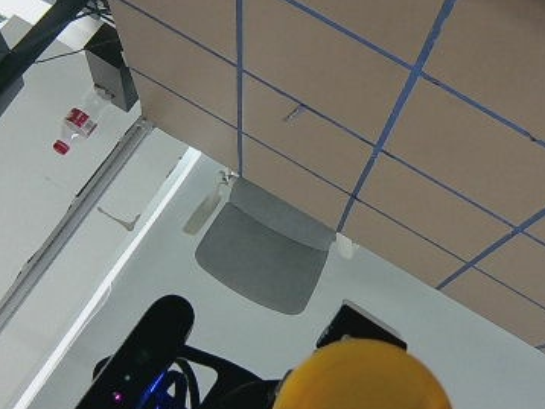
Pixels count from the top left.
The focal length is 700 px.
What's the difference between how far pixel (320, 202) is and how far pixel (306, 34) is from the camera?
1.7 feet
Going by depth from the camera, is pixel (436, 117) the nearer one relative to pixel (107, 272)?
yes
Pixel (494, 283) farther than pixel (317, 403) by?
3.6 feet
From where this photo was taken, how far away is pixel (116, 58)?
4.5 feet
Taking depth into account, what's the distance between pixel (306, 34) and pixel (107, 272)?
5.7 feet
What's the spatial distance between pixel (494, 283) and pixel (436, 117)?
1.7 feet
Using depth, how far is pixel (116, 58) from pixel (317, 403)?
4.3 feet
